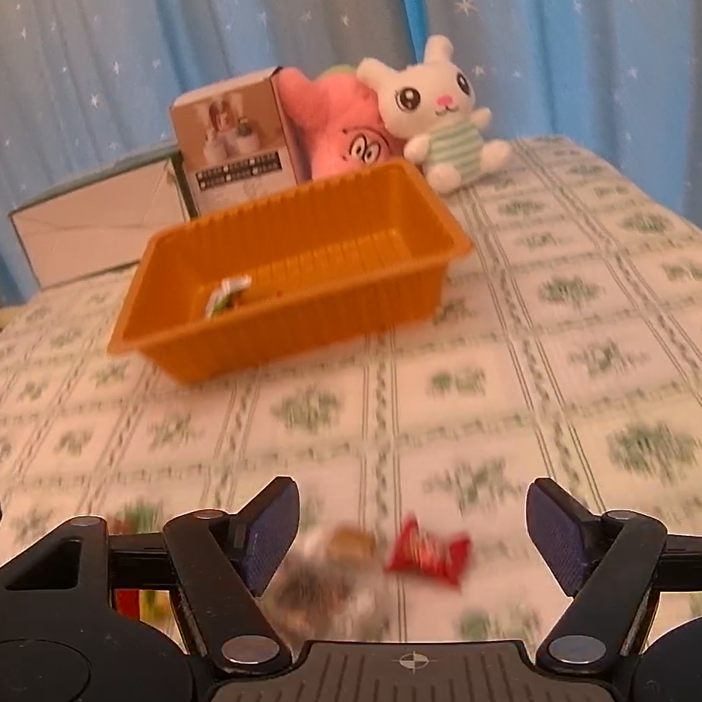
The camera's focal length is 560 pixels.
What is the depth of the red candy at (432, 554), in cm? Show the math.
Real size ≈ 3.5 cm
Endpoints: (395, 541), (465, 567)
Apparent size = √((465 - 395)² + (567 - 541)²) = 75 px
Distance from the camera = focal length · real size / apparent size = 560 · 3.5 / 75 = 26.1 cm
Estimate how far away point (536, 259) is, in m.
0.47
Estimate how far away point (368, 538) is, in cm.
26.0
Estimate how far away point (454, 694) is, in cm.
5.0
